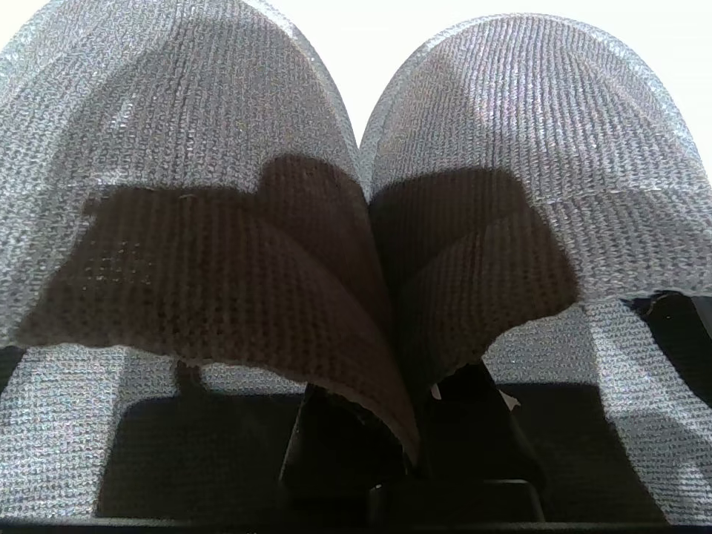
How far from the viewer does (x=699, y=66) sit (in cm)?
44.1

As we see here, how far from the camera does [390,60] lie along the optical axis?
0.433 metres

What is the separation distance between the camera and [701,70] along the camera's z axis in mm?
442

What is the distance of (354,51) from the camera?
1.415 feet

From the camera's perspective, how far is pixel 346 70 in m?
0.436

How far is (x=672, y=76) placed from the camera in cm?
44.1

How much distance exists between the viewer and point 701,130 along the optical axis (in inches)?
18.06

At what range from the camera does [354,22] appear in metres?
0.424
